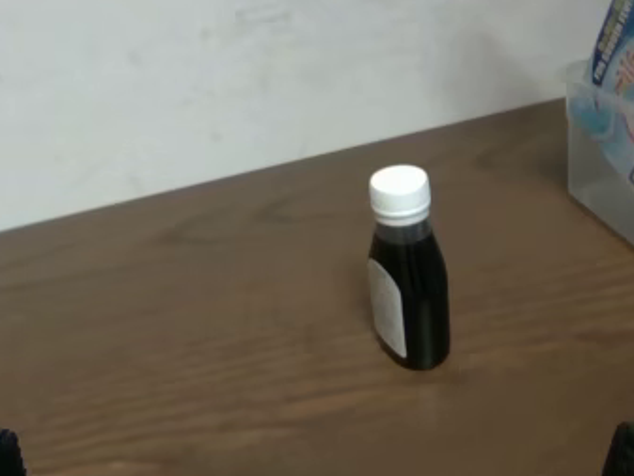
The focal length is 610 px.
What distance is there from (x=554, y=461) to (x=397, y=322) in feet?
0.330

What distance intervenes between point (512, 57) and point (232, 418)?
0.472 metres

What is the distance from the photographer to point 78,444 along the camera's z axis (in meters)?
0.337

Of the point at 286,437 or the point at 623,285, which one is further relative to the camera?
the point at 623,285

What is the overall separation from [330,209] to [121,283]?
183mm

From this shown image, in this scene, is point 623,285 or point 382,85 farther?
point 382,85

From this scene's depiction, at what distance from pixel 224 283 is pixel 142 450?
0.156 metres

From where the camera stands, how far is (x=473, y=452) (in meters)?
0.296

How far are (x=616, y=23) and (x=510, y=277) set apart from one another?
174mm

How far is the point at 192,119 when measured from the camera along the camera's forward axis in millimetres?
584

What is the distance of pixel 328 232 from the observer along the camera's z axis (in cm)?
49.7

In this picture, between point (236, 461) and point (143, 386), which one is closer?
point (236, 461)

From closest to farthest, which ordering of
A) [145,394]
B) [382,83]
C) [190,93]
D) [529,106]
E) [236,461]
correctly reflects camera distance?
[236,461] → [145,394] → [190,93] → [382,83] → [529,106]

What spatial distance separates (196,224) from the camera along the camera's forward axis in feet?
1.777

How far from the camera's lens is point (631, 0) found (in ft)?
1.237

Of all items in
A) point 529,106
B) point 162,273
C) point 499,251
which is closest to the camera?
point 499,251

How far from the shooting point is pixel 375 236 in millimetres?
323

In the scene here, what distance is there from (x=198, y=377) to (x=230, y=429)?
0.167 feet

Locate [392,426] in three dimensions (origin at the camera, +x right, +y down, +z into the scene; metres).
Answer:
(0.039, 0.097, 0.316)

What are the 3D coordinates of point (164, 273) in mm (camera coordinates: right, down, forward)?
(-121, 28, 480)

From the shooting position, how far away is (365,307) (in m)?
0.404

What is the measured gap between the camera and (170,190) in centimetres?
61.4

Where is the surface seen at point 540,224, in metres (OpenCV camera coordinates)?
(0.165, -0.010, 0.457)
